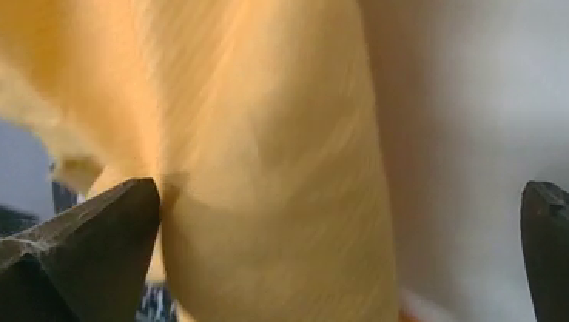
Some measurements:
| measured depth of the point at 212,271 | 15.8 centimeters |
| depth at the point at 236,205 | 14.9 centimeters |
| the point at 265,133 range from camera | 14.0 centimeters |
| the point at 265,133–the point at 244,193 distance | 1.5 centimeters |
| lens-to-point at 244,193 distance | 14.7 centimeters |
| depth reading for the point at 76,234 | 11.4 centimeters |
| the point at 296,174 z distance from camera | 14.6 centimeters |
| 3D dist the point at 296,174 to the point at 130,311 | 4.3 centimeters |
